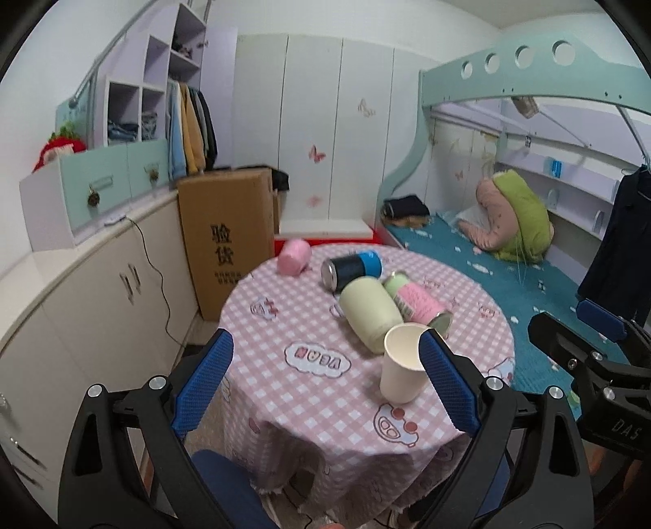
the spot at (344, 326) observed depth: 41.1 cm
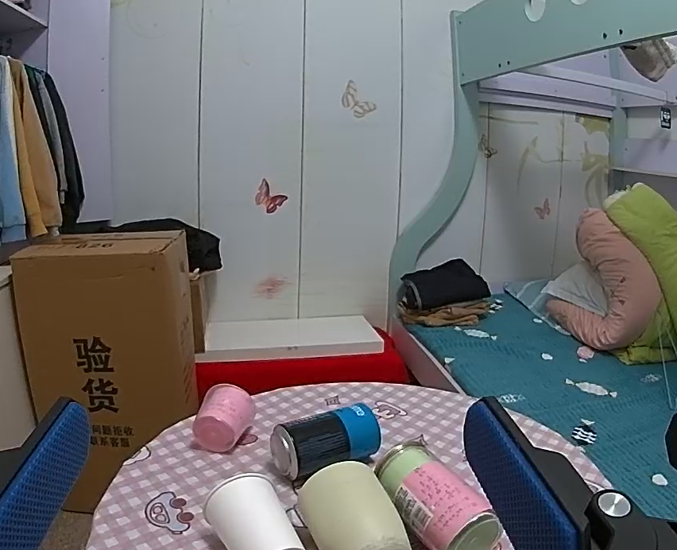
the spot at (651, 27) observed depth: 82.4 cm
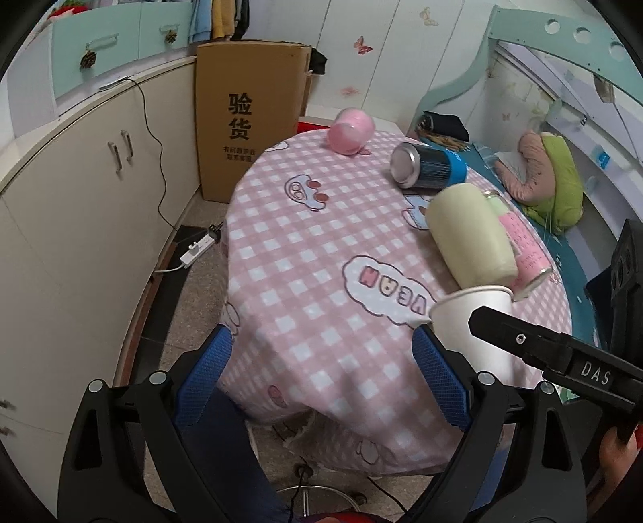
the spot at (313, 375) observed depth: 15.5 cm
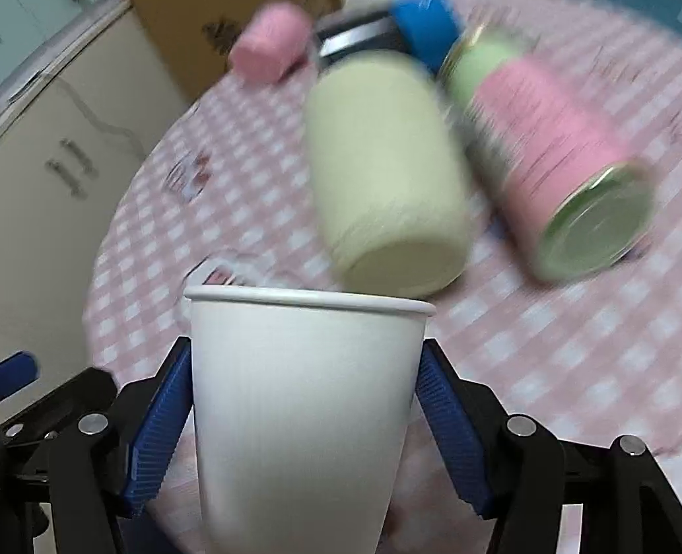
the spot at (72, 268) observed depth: 74.7 cm
